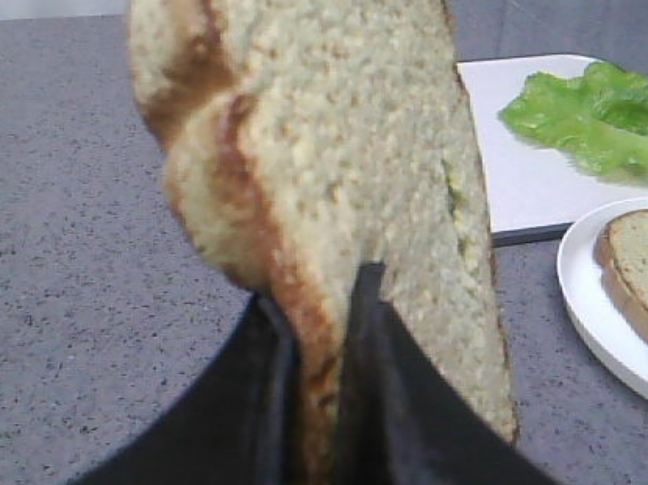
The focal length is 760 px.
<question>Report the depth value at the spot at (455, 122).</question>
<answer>The camera is 16.6 cm from the spot at (455, 122).</answer>
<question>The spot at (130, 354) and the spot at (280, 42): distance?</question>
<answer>Looks like 29.6 cm.</answer>
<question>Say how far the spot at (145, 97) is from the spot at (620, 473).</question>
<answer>29.8 cm</answer>
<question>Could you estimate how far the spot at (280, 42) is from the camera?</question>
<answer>Looks like 11.7 cm.</answer>
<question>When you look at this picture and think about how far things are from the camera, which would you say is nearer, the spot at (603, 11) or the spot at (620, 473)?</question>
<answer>The spot at (620, 473) is nearer.</answer>
